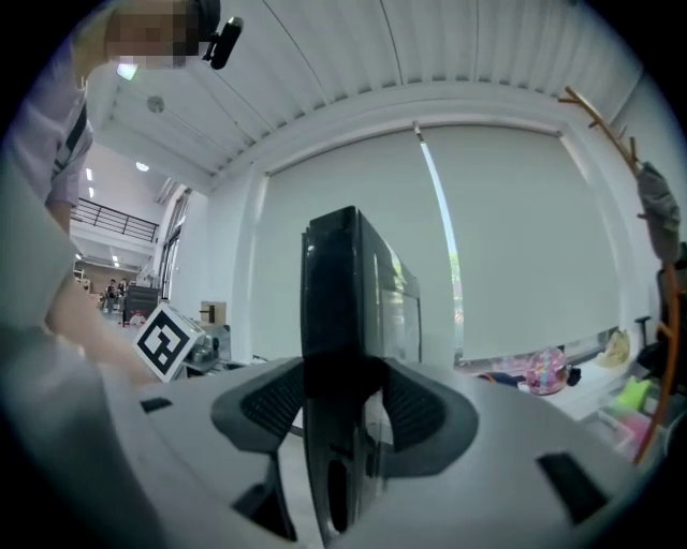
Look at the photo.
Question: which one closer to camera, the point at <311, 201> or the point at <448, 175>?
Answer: point at <448, 175>

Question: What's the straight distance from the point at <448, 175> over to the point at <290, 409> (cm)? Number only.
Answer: 148.8

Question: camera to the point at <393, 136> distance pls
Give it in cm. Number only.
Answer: 120.2

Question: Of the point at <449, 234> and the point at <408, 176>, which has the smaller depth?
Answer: point at <449, 234>

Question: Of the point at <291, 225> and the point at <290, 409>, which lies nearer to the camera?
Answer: point at <290, 409>

